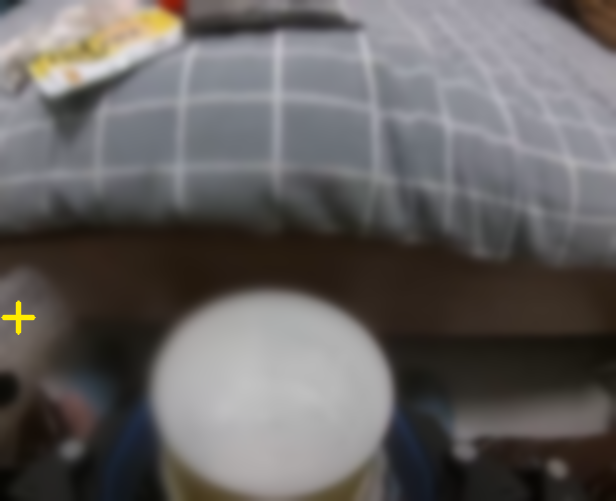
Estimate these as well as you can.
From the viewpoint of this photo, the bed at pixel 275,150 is 6.3 inches away.
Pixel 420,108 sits 6.7 inches from the camera.
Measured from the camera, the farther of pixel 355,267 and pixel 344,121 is pixel 355,267.
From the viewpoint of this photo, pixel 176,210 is 6.7 inches away.
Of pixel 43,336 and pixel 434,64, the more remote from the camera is pixel 434,64.
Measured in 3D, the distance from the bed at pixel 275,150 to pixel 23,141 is 6.6 inches.
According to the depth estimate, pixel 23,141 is 6.4 inches from the camera.
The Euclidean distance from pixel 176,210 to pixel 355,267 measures 5.6 inches.
